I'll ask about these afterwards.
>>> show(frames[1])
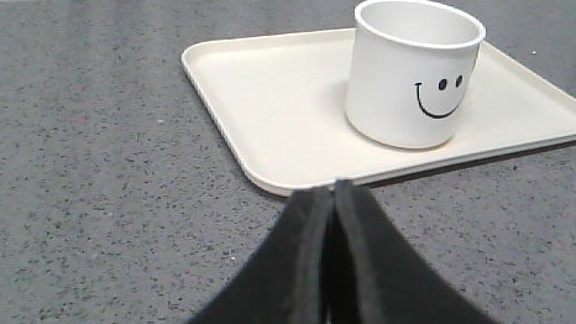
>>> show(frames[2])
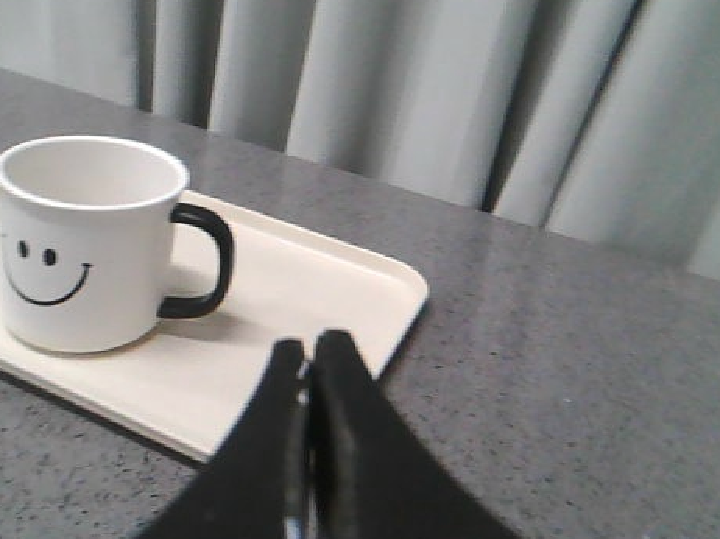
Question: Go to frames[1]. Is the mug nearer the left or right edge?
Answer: right

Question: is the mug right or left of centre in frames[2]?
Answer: left

